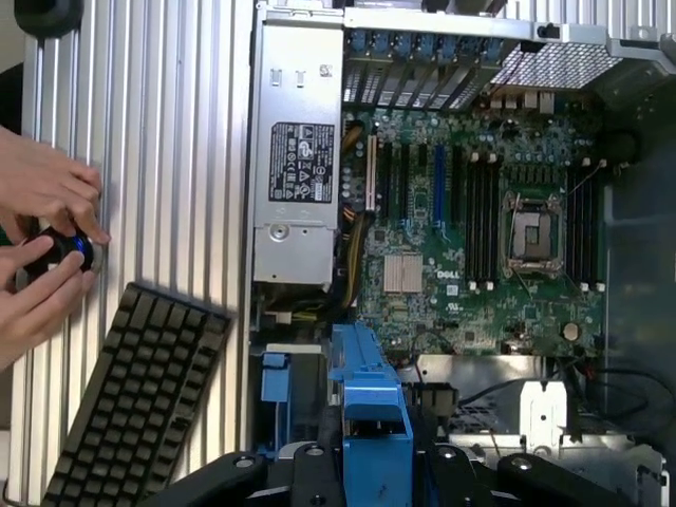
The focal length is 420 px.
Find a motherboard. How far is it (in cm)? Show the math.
Pixel: (482, 263)
Edge pixels: (470, 113), (475, 352)
Apparent size = √((475 − 470)² + (352 − 113)²) = 239 px
Actual size ≈ 28.3 cm
Depth = focal length × actual size / apparent size = 420 × 28.3 / 239 = 49.7 cm
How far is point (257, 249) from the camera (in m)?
0.329
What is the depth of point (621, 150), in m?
0.464
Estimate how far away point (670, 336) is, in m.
0.403
